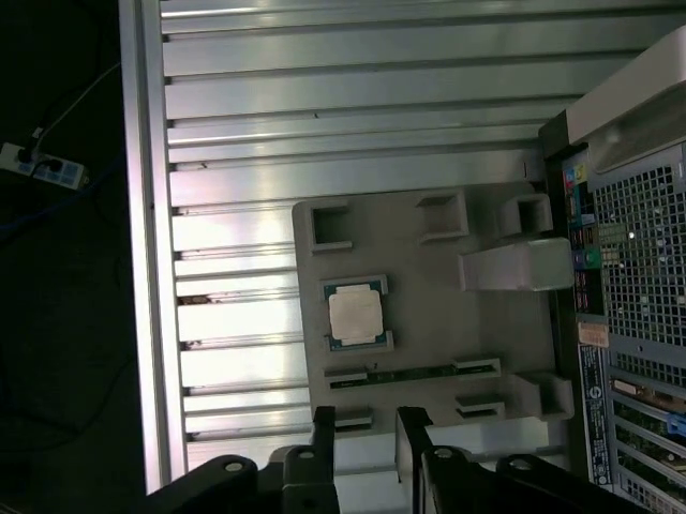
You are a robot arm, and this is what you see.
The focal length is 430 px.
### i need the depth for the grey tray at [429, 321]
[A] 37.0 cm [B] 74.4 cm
A

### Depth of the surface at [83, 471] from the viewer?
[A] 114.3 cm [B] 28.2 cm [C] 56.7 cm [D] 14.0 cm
A

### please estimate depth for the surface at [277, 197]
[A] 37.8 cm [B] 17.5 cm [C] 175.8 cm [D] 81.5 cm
A

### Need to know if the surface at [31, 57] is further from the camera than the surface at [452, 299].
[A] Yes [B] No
A

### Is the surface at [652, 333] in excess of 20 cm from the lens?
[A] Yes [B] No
A

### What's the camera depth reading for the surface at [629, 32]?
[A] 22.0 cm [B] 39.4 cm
B

